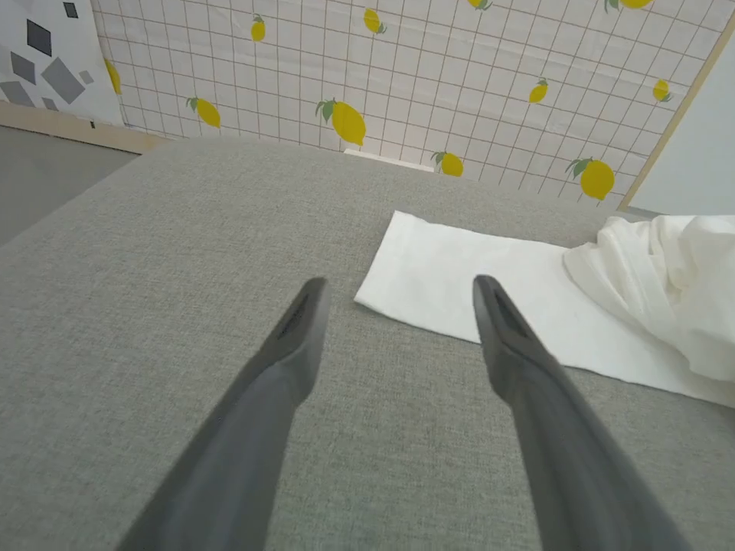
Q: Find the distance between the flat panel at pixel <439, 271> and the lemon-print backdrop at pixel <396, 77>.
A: 0.675 meters
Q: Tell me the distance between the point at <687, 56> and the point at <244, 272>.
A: 0.903 meters
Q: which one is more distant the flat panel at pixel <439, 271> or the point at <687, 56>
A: the point at <687, 56>
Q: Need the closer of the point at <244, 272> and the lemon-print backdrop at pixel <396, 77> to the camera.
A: the point at <244, 272>
